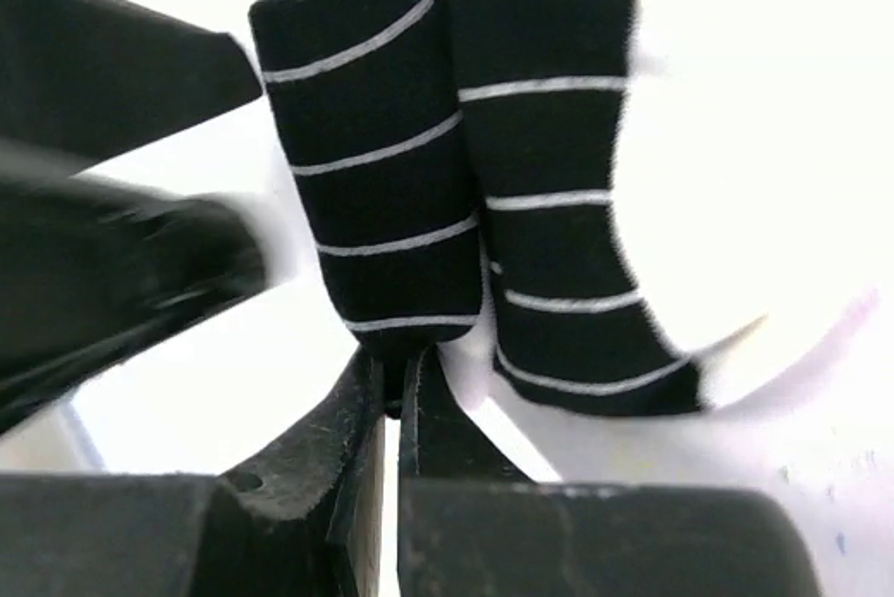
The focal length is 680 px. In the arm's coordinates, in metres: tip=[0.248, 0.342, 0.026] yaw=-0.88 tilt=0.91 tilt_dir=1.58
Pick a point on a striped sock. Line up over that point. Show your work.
Striped sock: pixel (351, 38)
Spot straight below the gripper: (447, 335)
Gap right in the picture ≈ 0.009 m (measured in the arm's xy plane; from this camera angle, the point appears left of the landing spot)
Gap up in the picture ≈ 0.066 m
Picture right, in the arm's axes = (cos(yaw), sin(yaw)) = (cos(-0.88), sin(-0.88)) = (0.637, -0.771)
Picture up, in the arm's axes = (-sin(yaw), cos(yaw)) = (0.771, 0.637)
Move = gap right · picture right + gap up · picture up = 0.009 · (0.637, -0.771) + 0.066 · (0.771, 0.637) = (0.057, 0.035) m
Target = tip + move = (0.248, 0.342) + (0.057, 0.035) = (0.305, 0.377) m
Distance to move = √(0.057² + 0.035²) = 0.067 m
Lined up before the move (within 0.02 m)? 0.067 ≥ 0.02, so no
